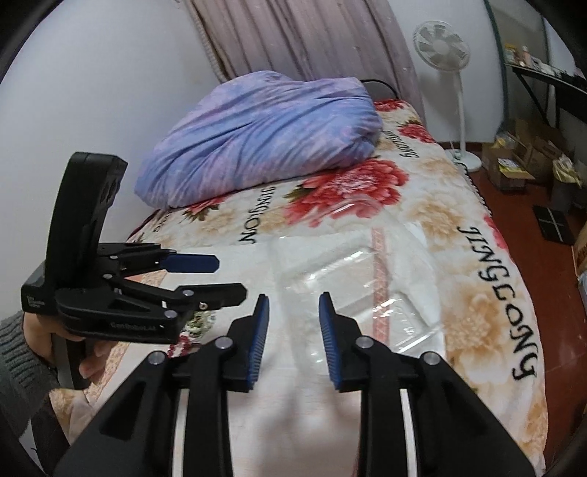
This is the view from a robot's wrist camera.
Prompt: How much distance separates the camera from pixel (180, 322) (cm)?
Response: 10.7 centimeters.

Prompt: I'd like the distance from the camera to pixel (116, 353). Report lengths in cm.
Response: Around 32.5 centimeters.

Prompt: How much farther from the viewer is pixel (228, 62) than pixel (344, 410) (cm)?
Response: I'd say 99.9 centimeters.

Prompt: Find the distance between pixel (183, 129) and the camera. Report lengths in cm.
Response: Estimated at 70.1 centimeters.

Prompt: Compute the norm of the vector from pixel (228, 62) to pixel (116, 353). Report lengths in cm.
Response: That's roughly 176.9 centimeters.

